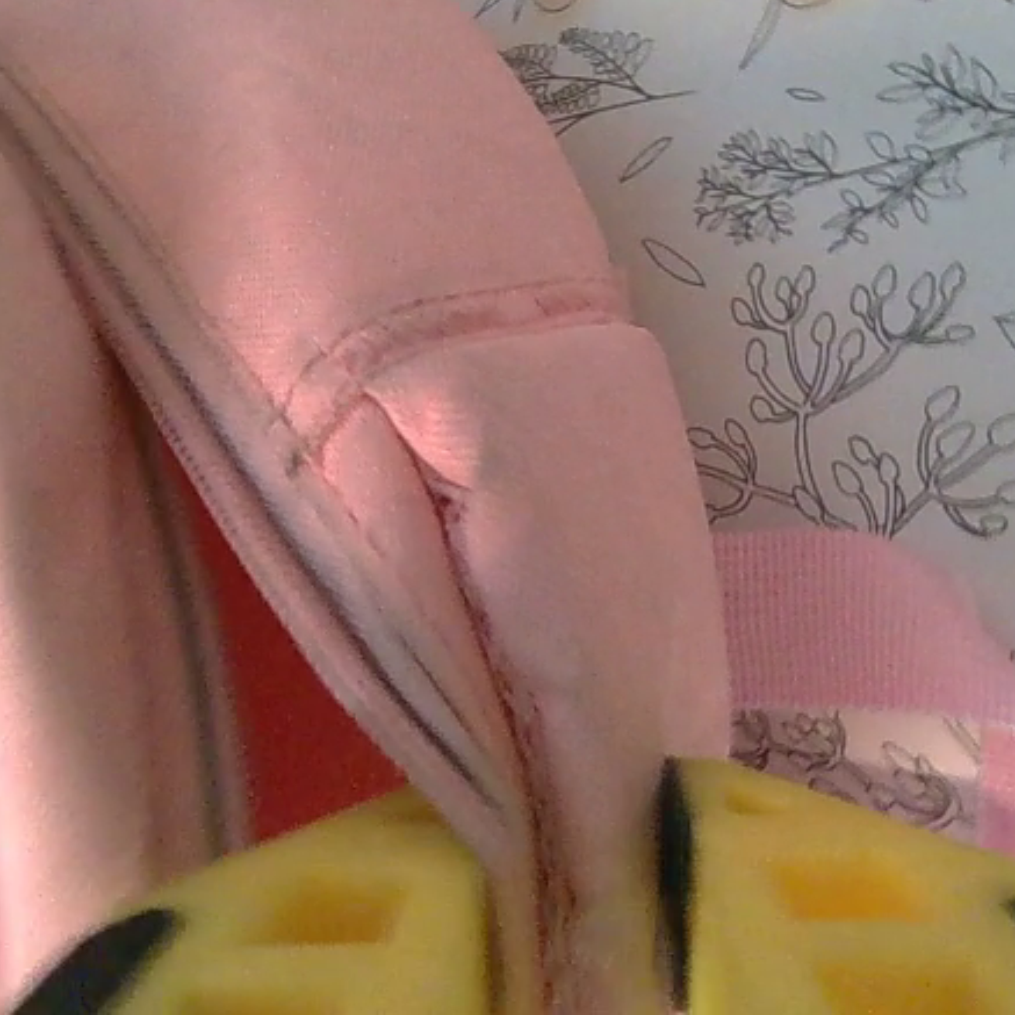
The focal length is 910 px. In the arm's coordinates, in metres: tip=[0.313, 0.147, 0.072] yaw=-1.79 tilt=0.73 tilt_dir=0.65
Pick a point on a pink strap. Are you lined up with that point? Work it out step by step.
Pink strap: pixel (874, 644)
Spot straight below the gripper: (589, 802)
Gap right in the picture ≈ 0.012 m
Gap up in the picture ≈ 0.007 m
Picture right, in the arm's axes = (cos(yaw), sin(yaw)) = (cos(-1.79), sin(-1.79)) = (-0.217, -0.976)
Picture up, in the arm's axes = (-sin(yaw), cos(yaw)) = (0.976, -0.217)
Move = gap right × picture right + gap up × picture up = 0.012 × (-0.217, -0.976) + 0.007 × (0.976, -0.217) = (0.004, -0.013) m
Goal = tip + move = (0.313, 0.147) + (0.004, -0.013) = (0.317, 0.134) m
Distance to move = √(0.004² + (-0.013)²) = 0.014 m
Lined up (within 0.02 m)? 0.014 < 0.02, so yes
